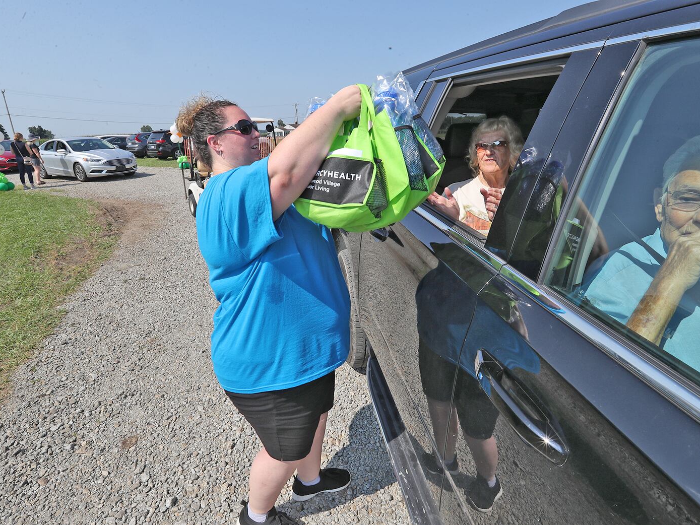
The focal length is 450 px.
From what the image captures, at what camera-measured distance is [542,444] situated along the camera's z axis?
922 mm

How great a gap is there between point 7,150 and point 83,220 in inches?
631

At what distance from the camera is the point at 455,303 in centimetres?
134

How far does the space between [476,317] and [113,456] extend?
225 centimetres

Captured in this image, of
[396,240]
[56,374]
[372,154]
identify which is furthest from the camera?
[56,374]

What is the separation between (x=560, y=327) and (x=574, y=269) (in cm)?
19

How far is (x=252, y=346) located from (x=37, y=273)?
5.26 m

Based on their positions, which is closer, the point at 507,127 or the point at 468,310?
the point at 468,310

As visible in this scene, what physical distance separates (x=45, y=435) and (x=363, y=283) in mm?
2065

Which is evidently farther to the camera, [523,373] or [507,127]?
[507,127]

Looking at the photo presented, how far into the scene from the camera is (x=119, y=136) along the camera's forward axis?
25535 millimetres

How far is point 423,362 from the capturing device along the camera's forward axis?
151 centimetres

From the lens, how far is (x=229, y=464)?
240 cm

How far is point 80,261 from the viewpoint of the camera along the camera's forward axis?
607cm

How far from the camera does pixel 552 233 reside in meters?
1.14

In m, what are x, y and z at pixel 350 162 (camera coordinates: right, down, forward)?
(0.00, -0.27, 1.21)

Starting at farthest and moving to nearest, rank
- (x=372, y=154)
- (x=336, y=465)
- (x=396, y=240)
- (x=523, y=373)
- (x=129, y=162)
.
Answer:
(x=129, y=162)
(x=336, y=465)
(x=396, y=240)
(x=372, y=154)
(x=523, y=373)

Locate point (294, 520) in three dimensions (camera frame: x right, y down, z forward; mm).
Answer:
(-250, 1169, 2041)

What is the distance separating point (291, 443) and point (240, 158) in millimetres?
1052

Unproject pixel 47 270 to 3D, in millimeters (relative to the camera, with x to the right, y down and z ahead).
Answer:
(-3768, 96, 5645)

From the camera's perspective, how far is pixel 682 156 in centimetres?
102

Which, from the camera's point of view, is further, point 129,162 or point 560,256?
point 129,162

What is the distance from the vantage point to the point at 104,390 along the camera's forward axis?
3091 millimetres
